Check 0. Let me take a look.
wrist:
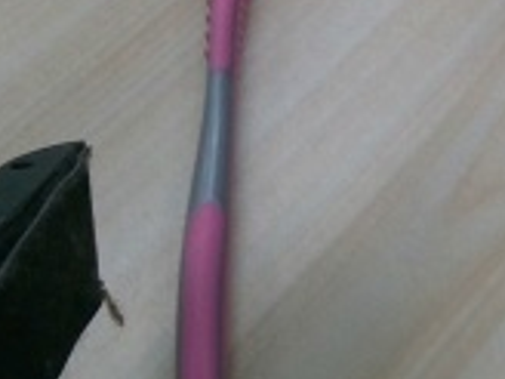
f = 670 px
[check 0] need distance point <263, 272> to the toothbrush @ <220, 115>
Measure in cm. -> 3.7 centimeters
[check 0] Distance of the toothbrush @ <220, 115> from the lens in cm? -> 15.2 centimeters
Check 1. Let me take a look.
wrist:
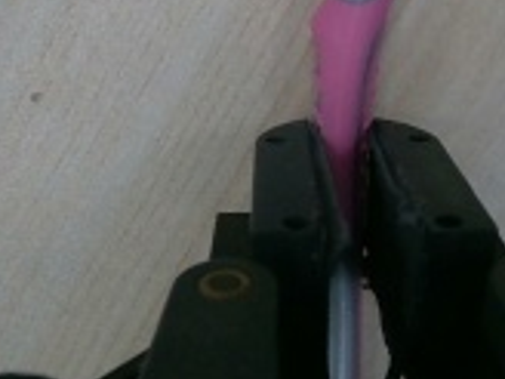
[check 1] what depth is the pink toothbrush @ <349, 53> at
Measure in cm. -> 9.6 centimeters
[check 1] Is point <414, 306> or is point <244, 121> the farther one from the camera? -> point <244, 121>
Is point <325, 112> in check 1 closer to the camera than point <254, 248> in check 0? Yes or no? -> yes
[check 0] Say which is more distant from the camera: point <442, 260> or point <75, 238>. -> point <442, 260>
